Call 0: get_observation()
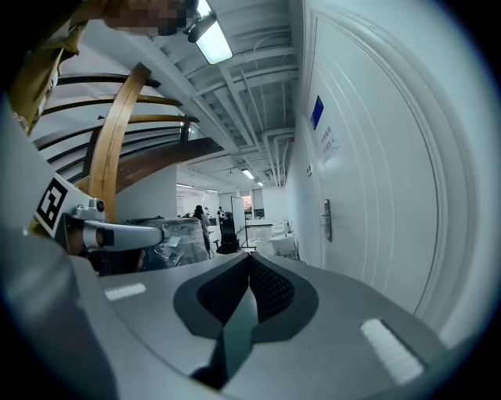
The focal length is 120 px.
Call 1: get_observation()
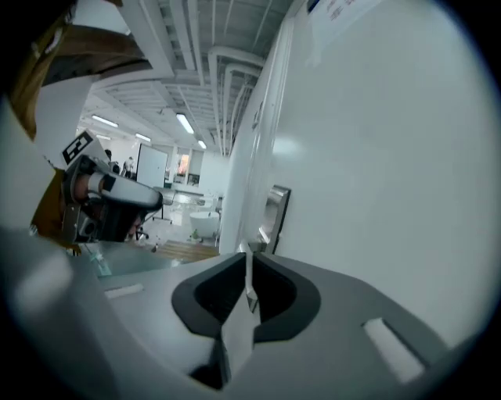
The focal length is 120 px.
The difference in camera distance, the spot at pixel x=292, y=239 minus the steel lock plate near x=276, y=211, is -0.04 meters.
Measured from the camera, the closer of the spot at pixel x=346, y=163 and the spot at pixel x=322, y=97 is the spot at pixel x=346, y=163.
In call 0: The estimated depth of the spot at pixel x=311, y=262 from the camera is 1.38 meters.
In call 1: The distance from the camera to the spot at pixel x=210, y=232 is 2.44 meters.
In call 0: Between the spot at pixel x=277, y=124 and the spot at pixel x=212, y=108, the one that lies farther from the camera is the spot at pixel x=277, y=124.
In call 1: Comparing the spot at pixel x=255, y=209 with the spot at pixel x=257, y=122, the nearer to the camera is the spot at pixel x=255, y=209.
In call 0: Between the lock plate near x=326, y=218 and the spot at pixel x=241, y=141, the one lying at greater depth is the spot at pixel x=241, y=141.
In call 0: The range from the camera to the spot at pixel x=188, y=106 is 1.11 meters.
